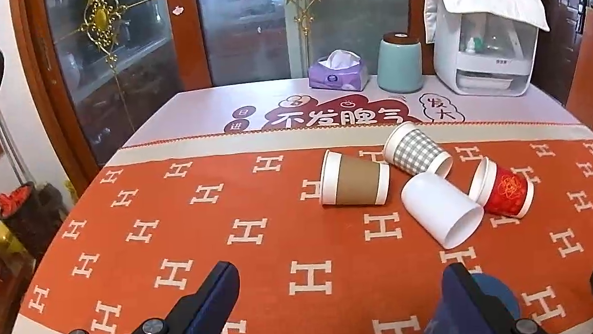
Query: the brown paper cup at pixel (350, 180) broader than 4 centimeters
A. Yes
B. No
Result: A
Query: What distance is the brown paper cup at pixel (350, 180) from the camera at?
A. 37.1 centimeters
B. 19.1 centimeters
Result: A
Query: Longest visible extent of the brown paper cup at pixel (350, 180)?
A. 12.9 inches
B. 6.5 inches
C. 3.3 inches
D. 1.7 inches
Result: C
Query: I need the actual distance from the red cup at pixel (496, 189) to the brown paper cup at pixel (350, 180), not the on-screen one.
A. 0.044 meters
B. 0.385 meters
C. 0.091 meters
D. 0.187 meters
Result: D
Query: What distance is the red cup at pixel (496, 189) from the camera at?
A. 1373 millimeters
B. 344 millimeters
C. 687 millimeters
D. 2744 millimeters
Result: B
